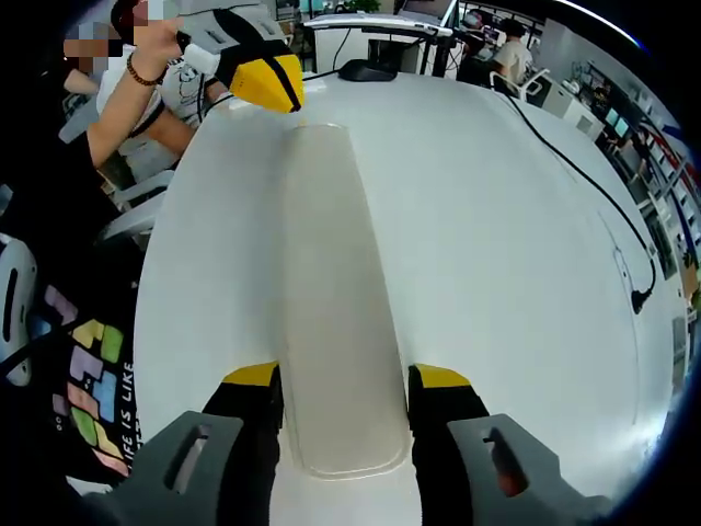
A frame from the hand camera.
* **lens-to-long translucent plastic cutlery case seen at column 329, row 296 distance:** 0.105 m
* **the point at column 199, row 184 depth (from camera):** 0.188 m
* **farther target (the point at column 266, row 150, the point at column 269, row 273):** the point at column 266, row 150
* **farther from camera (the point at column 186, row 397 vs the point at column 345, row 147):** the point at column 345, row 147
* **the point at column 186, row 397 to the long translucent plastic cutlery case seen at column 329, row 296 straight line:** 0.123 m
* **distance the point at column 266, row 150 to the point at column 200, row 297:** 0.156 m
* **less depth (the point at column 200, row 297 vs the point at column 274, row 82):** the point at column 274, row 82
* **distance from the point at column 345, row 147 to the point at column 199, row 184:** 0.150 m
